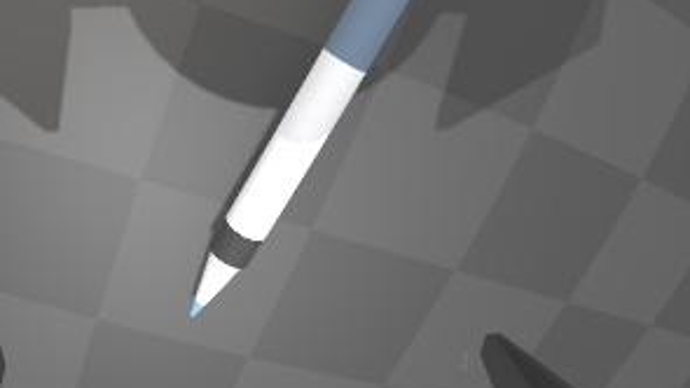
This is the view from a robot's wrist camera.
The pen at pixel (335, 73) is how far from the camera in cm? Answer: 13.8
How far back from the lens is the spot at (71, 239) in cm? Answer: 15.4
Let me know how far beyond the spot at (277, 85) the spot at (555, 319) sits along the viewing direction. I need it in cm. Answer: 5.5
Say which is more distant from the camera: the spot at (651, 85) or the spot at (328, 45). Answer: spot at (651, 85)
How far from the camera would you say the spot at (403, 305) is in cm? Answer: 18.6
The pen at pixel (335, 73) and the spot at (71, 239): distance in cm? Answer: 7.9
